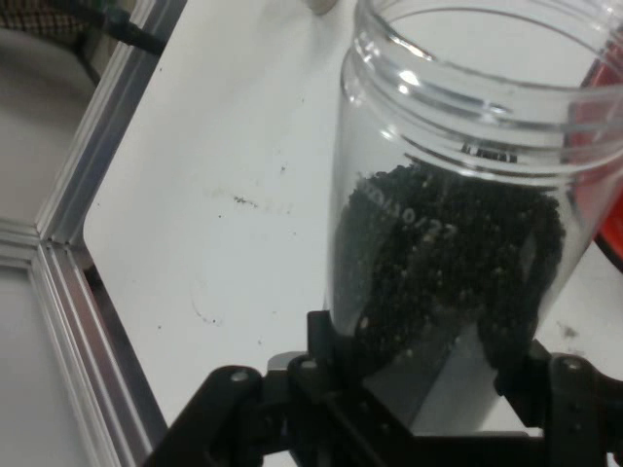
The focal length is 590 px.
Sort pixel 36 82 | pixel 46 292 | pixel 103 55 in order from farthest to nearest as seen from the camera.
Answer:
1. pixel 103 55
2. pixel 36 82
3. pixel 46 292

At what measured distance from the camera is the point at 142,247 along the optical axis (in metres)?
0.666

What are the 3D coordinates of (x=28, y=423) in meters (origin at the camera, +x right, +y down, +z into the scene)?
(-0.351, 0.237, 0.739)

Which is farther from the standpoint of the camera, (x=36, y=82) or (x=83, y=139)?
(x=36, y=82)

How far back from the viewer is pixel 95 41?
2392 millimetres

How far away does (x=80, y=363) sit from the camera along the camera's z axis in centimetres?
80.4

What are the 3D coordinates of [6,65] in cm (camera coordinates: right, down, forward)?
(-94.3, -52.0, 183.7)

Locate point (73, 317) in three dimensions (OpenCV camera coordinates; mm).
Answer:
(-351, 125, 876)

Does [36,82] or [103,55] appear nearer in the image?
[36,82]

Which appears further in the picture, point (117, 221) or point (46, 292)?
point (46, 292)

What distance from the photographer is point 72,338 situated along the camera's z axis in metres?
0.841

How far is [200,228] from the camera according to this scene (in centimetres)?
59.1

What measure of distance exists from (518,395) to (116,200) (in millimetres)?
660

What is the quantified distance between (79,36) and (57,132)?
3.225ft

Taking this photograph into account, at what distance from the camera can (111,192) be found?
29.55 inches

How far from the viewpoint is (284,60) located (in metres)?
0.544

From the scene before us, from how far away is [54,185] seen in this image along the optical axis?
0.994 m

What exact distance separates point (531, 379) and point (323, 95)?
382 millimetres

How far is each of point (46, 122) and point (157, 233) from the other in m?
1.196

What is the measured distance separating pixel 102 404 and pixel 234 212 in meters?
0.366

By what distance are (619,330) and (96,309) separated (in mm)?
786

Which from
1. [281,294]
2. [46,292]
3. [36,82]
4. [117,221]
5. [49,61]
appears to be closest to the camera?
[281,294]

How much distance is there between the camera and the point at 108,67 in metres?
0.940
